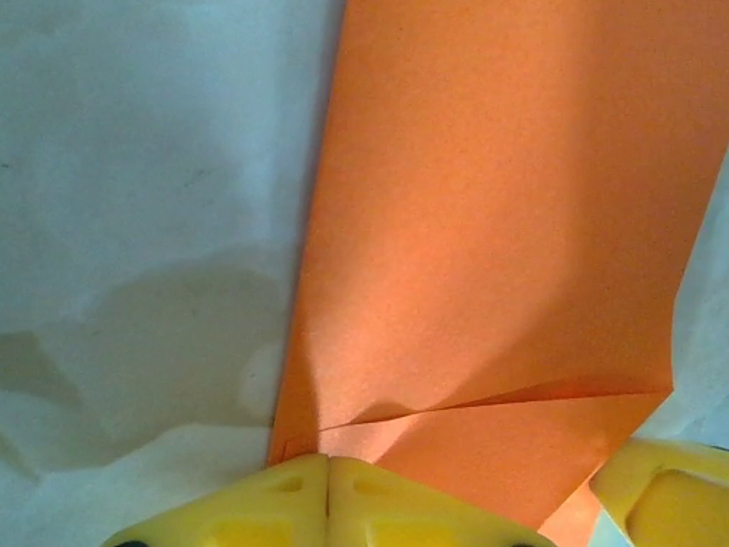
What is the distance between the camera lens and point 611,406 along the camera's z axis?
134mm

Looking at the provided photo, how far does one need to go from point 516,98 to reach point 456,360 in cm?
4.4

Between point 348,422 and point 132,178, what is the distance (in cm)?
5.1

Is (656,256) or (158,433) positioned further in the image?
(656,256)

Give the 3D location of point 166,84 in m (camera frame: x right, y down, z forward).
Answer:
(-0.022, -0.021, 0.062)

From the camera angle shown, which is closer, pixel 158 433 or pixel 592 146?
pixel 158 433

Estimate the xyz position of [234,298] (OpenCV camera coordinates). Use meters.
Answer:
(-0.017, 0.003, 0.075)

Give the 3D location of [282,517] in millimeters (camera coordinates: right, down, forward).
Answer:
(-10, 30, 69)

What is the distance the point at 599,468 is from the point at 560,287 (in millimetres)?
55

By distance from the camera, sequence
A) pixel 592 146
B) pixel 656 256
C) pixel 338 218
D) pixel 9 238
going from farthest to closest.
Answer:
pixel 656 256 > pixel 592 146 > pixel 338 218 > pixel 9 238

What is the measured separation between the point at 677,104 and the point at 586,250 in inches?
1.30

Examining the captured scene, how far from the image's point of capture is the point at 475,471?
0.115 m

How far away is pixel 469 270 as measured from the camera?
0.096m

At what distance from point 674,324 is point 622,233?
0.127 ft

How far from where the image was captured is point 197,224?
0.069 meters

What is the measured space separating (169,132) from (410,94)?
33mm

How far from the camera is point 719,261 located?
14.1 cm

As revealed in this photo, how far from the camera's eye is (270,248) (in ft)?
0.247

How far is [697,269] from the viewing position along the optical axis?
137 millimetres

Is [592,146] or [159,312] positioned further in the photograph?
[592,146]

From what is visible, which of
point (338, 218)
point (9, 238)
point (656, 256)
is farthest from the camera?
point (656, 256)

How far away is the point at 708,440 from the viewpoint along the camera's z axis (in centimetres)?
17.3

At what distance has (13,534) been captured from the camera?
0.068 metres
